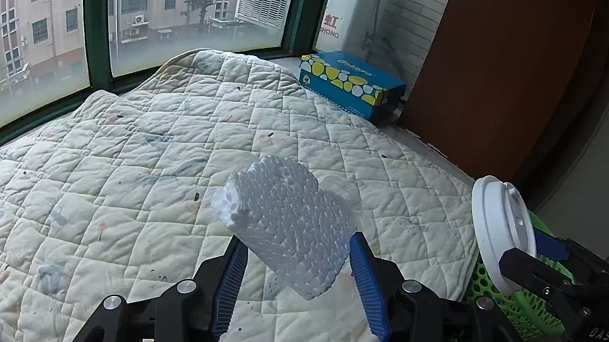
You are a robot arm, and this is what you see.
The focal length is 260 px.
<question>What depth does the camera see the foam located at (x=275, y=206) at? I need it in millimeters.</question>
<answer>105 mm.</answer>
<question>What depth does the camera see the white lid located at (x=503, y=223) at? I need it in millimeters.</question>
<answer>121 mm.</answer>
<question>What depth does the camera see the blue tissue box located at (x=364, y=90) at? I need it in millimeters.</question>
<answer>513 mm.</answer>
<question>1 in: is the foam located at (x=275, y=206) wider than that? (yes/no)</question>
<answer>Yes.</answer>
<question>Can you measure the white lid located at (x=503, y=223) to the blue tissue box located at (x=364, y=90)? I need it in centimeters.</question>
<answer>44.3 cm.</answer>
